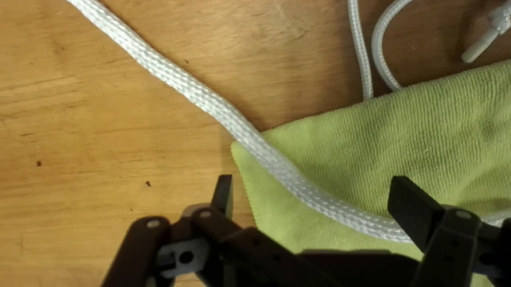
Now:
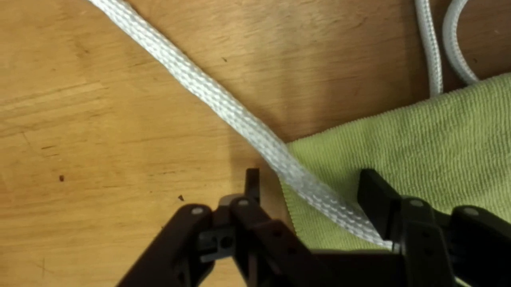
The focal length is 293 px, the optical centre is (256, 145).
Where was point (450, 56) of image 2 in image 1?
[378, 66]
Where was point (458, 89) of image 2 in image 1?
[385, 94]
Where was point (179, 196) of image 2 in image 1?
[146, 182]
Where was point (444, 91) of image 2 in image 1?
[374, 96]
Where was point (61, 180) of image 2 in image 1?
[39, 165]
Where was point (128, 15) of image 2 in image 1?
[100, 18]
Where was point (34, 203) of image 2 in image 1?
[13, 185]
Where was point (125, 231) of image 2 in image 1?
[98, 213]
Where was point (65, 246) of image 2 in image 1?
[42, 225]
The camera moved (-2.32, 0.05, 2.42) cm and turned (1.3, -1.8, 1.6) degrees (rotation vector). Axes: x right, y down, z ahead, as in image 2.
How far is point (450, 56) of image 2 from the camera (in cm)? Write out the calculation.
In image 1: (378, 66)
Lens distortion: small
Corrected for the turn = (378, 66) rotated by (-1.3, 1.8, -1.6) degrees = (386, 69)
Shift in x = 386 - 450 = -64 px
Pixels from centre = 386 - 256 = 130 px
Depth = (focal length · move right - pixels from centre · move ahead) / shift = (293 · (-2.32) - 130 · 2.42) / (-64) = (-679.76 - 314.6) / (-64) = -994.36 / (-64) = 15.5 cm
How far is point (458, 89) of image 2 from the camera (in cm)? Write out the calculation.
In image 1: (385, 94)
Lens distortion: small
Corrected for the turn = (385, 94) rotated by (-1.3, 1.8, -1.6) degrees = (394, 96)
Shift in x = 394 - 458 = -64 px
Pixels from centre = 394 - 256 = 138 px
Depth = (focal length · move right - pixels from centre · move ahead) / shift = (293 · (-2.32) - 138 · 2.42) / (-64) = (-679.76 - 333.96) / (-64) = -1013.72 / (-64) = 15.8 cm
